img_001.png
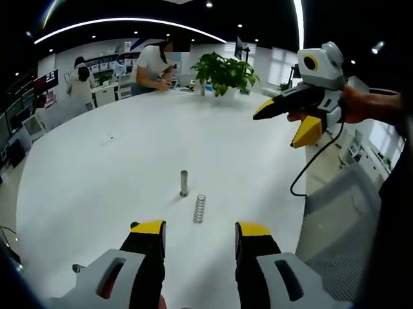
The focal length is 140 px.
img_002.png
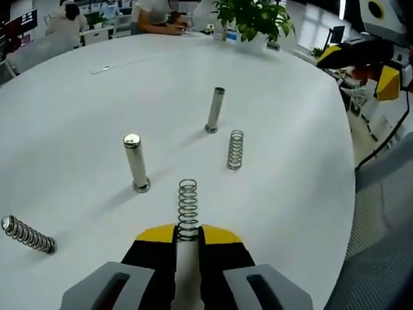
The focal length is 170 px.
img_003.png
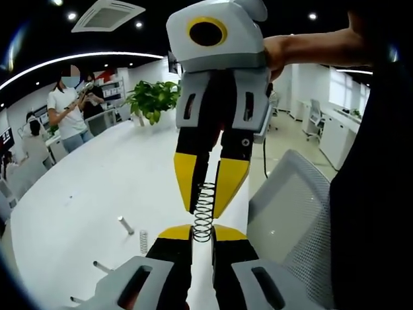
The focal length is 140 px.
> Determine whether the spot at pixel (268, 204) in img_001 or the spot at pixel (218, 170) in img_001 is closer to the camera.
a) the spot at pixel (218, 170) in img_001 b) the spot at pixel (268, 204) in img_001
b) the spot at pixel (268, 204) in img_001
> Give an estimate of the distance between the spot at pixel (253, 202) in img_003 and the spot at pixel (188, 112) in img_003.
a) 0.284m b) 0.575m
a) 0.284m
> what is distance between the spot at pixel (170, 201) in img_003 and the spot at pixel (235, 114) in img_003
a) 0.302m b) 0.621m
a) 0.302m
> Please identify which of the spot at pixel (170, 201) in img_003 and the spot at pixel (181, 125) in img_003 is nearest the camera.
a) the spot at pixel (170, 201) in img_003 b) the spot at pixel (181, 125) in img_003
b) the spot at pixel (181, 125) in img_003
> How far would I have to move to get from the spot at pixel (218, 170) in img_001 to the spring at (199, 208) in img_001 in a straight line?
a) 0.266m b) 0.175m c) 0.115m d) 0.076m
c) 0.115m
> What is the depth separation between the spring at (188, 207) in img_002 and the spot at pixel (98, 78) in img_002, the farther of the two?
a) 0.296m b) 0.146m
b) 0.146m
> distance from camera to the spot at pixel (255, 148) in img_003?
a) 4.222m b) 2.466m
b) 2.466m
